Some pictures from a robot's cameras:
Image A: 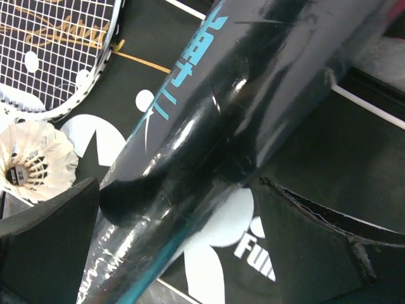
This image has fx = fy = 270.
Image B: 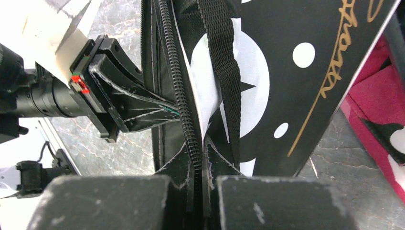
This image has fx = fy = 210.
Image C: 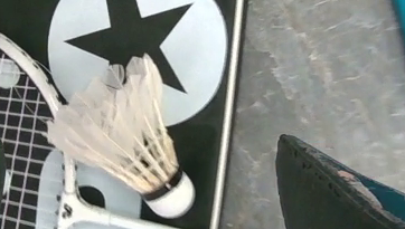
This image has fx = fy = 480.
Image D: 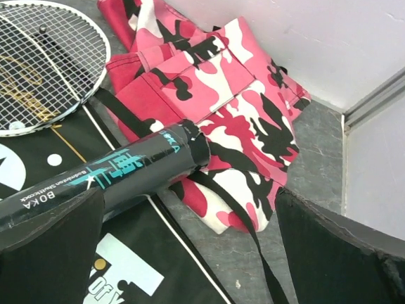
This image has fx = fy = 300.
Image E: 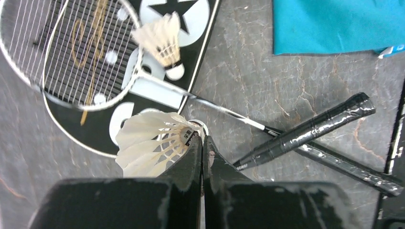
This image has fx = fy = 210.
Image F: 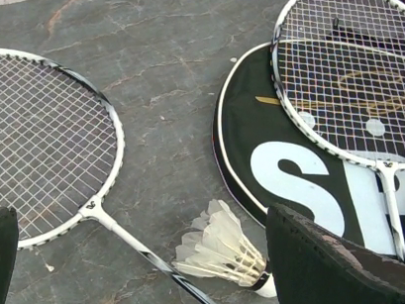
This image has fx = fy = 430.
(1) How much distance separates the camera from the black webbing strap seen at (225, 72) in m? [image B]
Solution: 0.134 m
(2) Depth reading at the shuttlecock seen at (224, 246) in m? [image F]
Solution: 0.314 m
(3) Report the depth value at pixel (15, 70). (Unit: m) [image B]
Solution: 0.194 m
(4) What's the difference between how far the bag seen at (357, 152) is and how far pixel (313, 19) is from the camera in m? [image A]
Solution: 0.050 m
